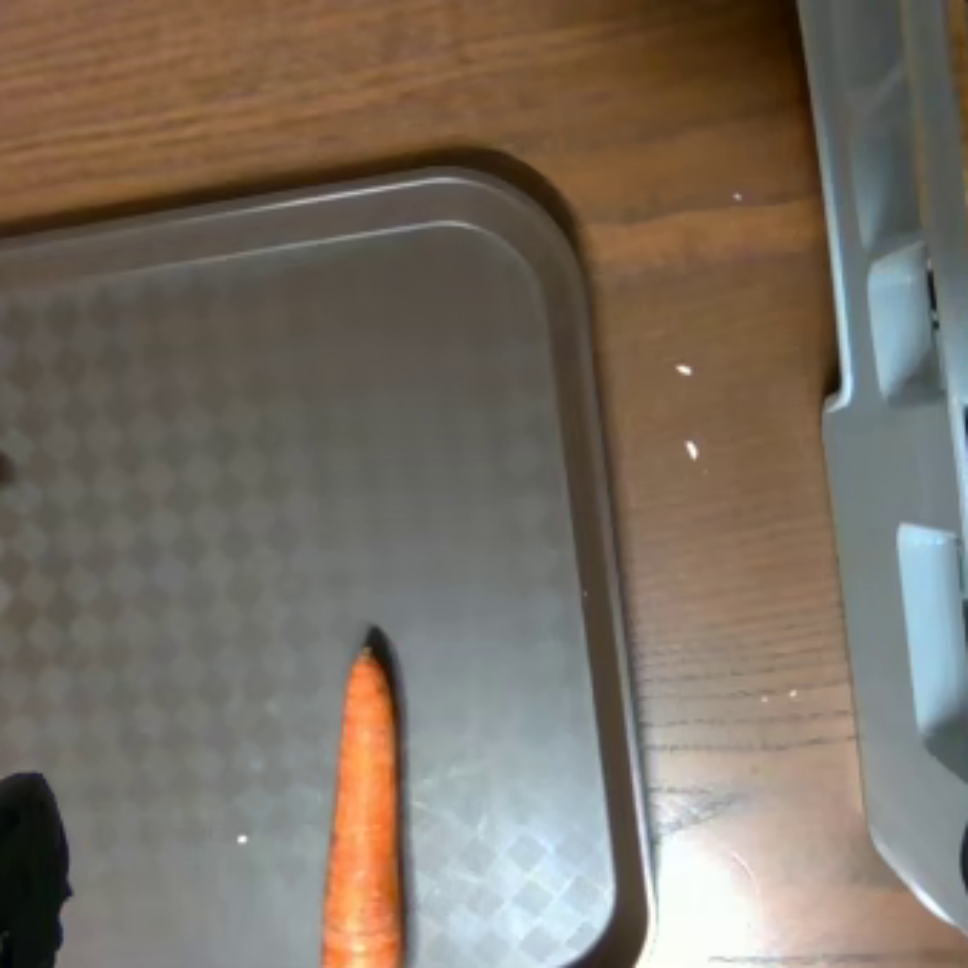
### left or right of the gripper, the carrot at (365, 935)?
left

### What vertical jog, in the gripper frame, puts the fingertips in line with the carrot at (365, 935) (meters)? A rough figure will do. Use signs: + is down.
0.19

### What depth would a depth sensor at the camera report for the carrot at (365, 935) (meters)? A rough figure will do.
0.31

